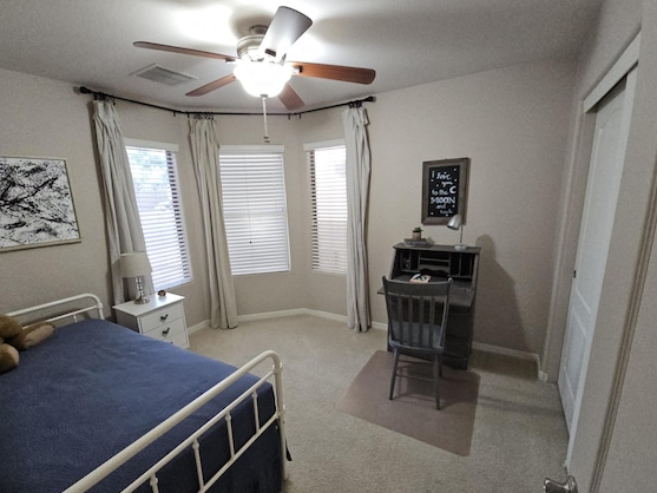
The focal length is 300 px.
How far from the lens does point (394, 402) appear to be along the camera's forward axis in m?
2.24

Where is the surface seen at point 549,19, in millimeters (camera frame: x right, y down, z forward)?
(1248, -1287, 1856)

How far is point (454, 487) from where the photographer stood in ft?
5.25

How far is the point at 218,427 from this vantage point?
1.26m

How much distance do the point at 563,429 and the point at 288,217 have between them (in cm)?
309

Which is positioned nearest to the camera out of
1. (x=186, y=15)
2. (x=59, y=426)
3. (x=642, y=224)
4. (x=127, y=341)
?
(x=642, y=224)

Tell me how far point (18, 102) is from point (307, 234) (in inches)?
108

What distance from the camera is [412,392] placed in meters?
2.36

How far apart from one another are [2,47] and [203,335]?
279 centimetres

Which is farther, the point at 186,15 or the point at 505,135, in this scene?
the point at 505,135

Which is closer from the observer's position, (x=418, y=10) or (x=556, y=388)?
(x=418, y=10)

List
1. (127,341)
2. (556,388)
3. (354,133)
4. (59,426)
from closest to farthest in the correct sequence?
(59,426) < (127,341) < (556,388) < (354,133)

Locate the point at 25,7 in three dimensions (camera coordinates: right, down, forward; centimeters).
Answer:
(-147, -115, 145)

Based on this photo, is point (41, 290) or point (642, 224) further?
point (41, 290)

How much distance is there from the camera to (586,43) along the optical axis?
81.9 inches

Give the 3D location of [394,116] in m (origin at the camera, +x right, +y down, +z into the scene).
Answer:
(0.63, -1.26, 3.06)

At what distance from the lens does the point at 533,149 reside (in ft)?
8.40

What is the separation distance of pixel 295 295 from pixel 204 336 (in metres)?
1.20

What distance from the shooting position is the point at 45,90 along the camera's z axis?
225 cm

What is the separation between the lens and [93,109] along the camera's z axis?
253cm

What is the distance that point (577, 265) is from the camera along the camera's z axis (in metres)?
2.15

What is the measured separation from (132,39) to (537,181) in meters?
3.04

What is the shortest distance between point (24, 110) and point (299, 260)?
9.14 feet
